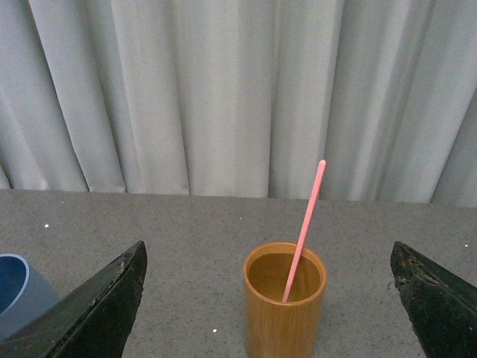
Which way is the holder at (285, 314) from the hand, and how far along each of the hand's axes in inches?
right: 1.3 inches, down: 6.7 inches, forward: 3.9 inches
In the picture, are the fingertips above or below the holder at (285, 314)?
above
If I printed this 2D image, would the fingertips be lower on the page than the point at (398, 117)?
yes
